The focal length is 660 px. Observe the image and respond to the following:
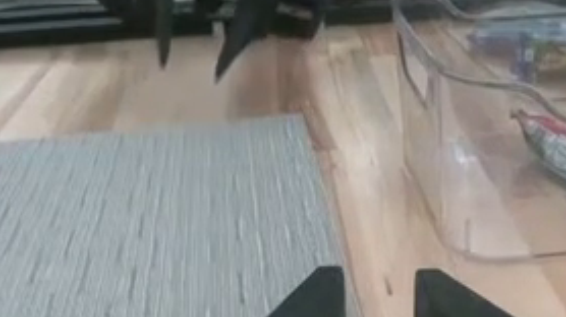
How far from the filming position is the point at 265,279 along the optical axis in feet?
1.135

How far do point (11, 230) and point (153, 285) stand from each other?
11.2cm

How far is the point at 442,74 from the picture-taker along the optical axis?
315 millimetres

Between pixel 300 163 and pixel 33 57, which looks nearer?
pixel 300 163

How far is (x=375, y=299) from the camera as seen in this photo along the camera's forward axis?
0.328 meters

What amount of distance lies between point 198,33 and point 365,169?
0.351 m

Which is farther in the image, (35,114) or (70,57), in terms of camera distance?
(70,57)

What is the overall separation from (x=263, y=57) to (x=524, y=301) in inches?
15.85

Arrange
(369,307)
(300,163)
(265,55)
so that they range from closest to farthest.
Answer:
(369,307) < (300,163) < (265,55)

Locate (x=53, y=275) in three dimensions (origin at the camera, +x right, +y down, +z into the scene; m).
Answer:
(-0.123, 0.063, 0.360)

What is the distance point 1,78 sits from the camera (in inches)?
25.35

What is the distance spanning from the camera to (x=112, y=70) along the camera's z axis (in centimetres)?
64.4

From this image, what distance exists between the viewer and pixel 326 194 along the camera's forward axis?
42.1 centimetres

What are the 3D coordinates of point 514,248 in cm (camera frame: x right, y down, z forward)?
(12.7, 5.0, 35.6)

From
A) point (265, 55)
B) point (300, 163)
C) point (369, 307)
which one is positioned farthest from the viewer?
point (265, 55)

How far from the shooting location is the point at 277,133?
50.4 cm

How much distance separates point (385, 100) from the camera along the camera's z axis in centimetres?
54.5

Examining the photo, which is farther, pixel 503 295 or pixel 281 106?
pixel 281 106

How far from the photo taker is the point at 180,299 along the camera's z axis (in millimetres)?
336

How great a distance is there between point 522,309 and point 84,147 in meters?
0.333

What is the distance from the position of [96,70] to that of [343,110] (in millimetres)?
258

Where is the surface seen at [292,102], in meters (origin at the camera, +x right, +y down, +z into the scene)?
(0.008, -0.046, 0.551)

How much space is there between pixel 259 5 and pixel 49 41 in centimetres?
30.9
